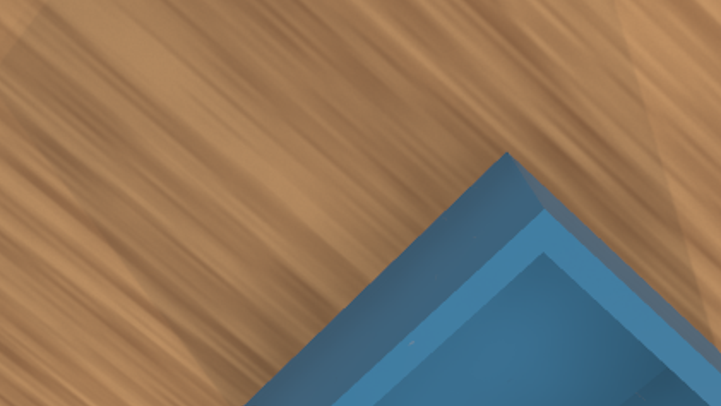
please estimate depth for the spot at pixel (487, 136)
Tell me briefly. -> About 23.0cm.
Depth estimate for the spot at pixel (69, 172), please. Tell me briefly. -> It's 23.8cm away.
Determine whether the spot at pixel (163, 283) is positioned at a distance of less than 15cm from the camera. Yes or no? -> no
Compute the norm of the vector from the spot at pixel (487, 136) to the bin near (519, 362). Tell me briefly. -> It's about 7.9cm.
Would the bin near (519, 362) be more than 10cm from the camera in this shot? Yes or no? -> yes
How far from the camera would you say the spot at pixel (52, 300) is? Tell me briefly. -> It's about 25.4cm away.
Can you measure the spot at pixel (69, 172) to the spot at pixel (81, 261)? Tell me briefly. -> That's roughly 3.2cm.
